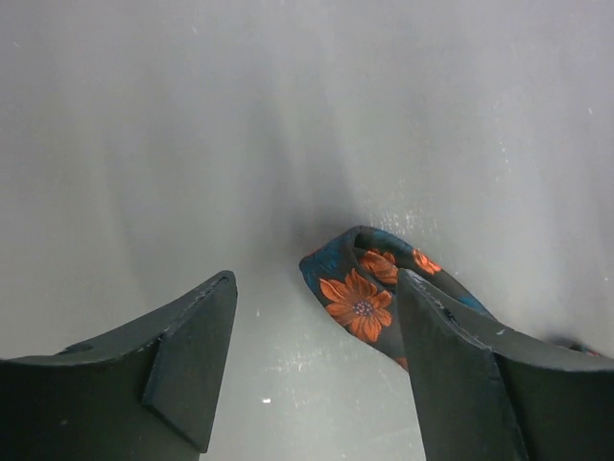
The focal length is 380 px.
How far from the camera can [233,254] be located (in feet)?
0.657

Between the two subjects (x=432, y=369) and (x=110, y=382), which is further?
(x=432, y=369)

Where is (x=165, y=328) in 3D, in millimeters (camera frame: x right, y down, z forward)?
(-34, 23, 88)

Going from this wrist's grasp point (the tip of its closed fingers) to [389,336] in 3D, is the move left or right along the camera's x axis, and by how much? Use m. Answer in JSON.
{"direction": "right", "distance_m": 0.038}

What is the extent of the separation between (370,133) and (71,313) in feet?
0.602

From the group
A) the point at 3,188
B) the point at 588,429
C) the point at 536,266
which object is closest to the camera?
the point at 588,429

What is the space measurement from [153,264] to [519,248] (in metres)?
0.214

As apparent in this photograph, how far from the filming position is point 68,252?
0.186m

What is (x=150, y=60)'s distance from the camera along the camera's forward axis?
0.616ft

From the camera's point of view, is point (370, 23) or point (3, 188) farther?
point (370, 23)

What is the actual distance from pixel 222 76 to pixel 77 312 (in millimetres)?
142

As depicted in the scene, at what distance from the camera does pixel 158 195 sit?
0.630 ft

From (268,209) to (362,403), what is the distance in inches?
4.88

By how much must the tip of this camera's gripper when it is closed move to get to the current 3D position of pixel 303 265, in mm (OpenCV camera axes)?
(-5, -2, 36)

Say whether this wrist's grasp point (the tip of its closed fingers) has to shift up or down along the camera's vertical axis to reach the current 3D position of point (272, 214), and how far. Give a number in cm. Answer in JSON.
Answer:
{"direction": "up", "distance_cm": 2.8}

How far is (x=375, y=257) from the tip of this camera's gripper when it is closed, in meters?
0.056

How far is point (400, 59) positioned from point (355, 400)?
0.197 meters

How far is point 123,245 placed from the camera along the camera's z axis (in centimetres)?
19.0

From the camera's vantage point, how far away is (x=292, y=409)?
20.9 centimetres

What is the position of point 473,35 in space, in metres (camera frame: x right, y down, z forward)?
(0.095, -0.116, 0.219)

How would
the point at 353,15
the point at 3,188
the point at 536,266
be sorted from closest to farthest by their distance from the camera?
the point at 3,188
the point at 353,15
the point at 536,266

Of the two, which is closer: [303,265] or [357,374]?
[303,265]

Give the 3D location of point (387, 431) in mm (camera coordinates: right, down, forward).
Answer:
(44, 118, 220)

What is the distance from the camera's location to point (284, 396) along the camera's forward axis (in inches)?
8.19

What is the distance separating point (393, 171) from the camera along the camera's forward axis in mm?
214

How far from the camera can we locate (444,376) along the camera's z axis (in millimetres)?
93

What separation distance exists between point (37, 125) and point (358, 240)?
0.166m
